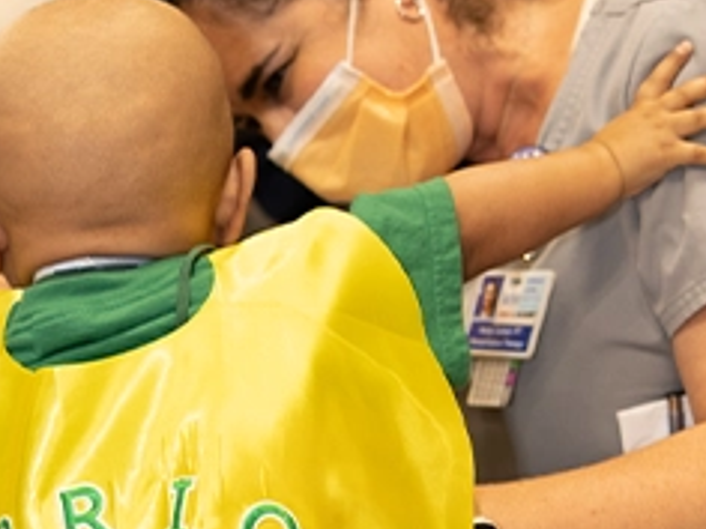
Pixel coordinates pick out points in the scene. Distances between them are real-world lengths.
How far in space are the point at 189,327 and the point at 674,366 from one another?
1.40 feet

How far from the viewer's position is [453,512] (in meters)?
1.10

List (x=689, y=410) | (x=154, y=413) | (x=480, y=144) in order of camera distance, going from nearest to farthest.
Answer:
(x=154, y=413)
(x=689, y=410)
(x=480, y=144)

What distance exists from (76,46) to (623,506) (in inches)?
18.3

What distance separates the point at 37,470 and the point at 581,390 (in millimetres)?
481

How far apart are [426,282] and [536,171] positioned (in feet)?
0.41

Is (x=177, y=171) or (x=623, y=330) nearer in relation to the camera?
(x=177, y=171)

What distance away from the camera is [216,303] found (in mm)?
1063

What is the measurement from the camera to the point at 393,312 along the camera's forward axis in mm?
1105

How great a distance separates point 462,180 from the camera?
1206 millimetres

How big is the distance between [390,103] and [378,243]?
372 mm

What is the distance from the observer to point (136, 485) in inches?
40.7

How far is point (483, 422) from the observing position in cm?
147

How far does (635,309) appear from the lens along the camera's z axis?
4.38ft

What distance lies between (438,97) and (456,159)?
78 mm

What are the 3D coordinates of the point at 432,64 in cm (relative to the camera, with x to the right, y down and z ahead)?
(6, -16, 146)

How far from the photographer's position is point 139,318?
1068 mm

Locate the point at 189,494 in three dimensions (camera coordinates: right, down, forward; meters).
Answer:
(-0.09, 0.13, 1.03)

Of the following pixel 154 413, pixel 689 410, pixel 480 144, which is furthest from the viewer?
pixel 480 144

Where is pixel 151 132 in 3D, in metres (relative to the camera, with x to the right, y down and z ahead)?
(-0.13, -0.08, 1.11)

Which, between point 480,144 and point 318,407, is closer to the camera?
point 318,407

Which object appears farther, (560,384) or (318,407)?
(560,384)

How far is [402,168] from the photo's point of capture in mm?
1480
